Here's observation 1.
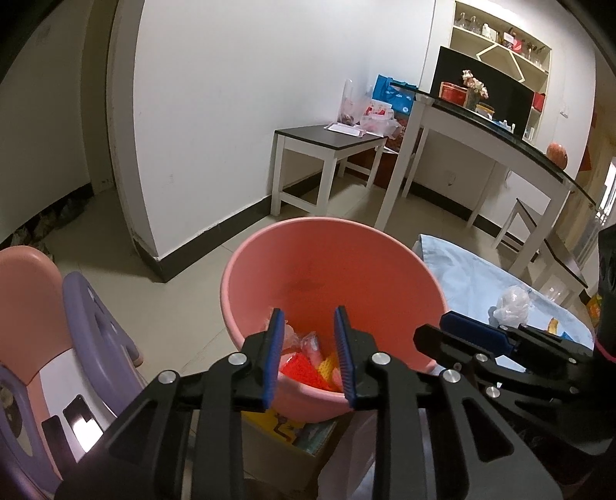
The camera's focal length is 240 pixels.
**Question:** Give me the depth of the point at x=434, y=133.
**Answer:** 1484 millimeters

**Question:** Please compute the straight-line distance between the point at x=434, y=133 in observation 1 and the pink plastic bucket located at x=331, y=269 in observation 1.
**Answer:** 1767 millimeters

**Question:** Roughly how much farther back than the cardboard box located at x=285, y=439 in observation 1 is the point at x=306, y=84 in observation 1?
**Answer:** 671 millimeters

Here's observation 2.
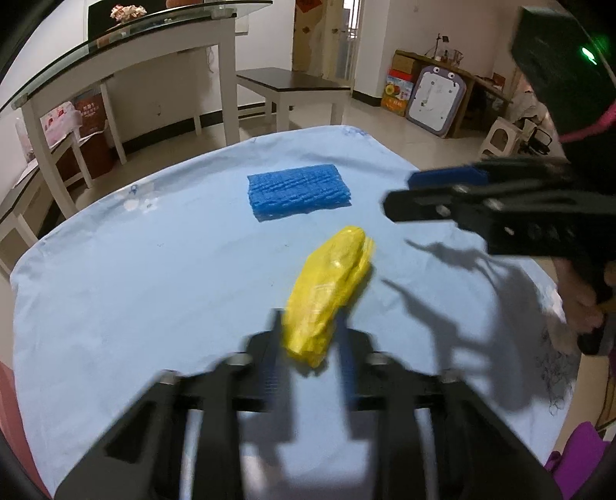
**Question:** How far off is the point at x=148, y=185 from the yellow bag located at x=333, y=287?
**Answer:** 218 millimeters

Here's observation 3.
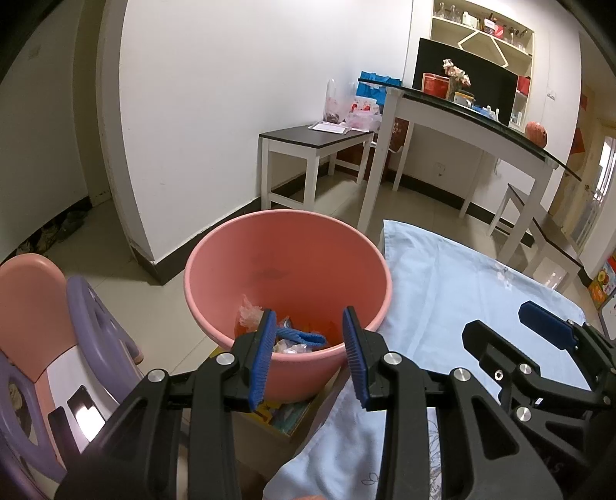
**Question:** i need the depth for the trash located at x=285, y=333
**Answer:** 339 millimeters

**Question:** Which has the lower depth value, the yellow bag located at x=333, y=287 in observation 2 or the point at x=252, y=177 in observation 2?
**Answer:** The yellow bag located at x=333, y=287 in observation 2

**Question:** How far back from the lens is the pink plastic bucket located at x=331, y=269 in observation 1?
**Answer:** 338 millimeters

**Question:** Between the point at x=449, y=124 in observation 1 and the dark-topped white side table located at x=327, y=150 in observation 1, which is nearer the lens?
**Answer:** The point at x=449, y=124 in observation 1

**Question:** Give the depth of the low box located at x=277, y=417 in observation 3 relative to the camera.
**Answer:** 314 millimeters

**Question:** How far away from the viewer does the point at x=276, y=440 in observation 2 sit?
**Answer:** 94 millimeters

